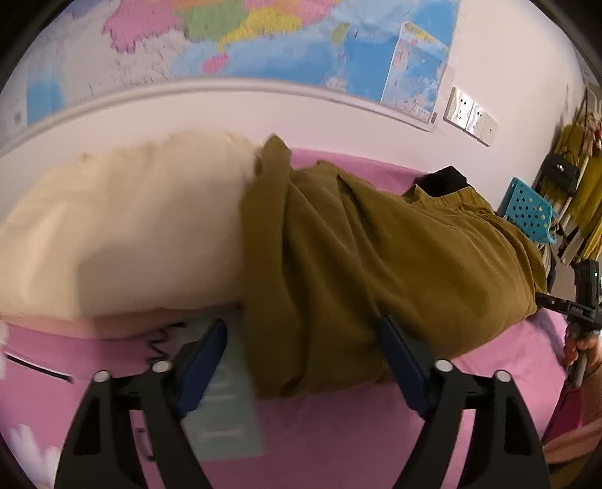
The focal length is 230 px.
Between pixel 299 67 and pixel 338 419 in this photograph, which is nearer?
pixel 338 419

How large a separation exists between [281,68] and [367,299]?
0.326 metres

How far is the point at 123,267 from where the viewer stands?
101 mm

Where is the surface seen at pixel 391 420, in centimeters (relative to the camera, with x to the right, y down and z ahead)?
(6.6, 11.9, 13.1)

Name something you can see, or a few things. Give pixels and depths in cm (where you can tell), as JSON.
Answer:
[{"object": "cream garment", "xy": [124, 226], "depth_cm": 11.2}, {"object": "pink bed sheet", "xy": [339, 432], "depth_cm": 12.3}, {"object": "olive-brown garment", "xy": [376, 243]}]

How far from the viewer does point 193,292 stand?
12.5 cm

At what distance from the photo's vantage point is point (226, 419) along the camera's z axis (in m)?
0.116

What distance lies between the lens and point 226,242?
133 mm

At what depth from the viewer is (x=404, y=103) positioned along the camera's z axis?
1.066ft

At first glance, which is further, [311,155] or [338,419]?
[311,155]

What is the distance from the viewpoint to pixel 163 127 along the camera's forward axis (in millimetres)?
251

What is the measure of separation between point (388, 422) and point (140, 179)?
0.837 ft

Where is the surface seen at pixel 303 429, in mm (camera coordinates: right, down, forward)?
(1, 111, 122)

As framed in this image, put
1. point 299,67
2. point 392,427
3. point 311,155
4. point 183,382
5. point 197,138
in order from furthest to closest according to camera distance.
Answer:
point 311,155
point 299,67
point 197,138
point 392,427
point 183,382

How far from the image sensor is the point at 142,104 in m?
0.211

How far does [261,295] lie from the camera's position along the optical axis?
0.107 m

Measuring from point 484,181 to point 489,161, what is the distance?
0.079m

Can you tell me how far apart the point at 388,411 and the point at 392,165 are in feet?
1.423
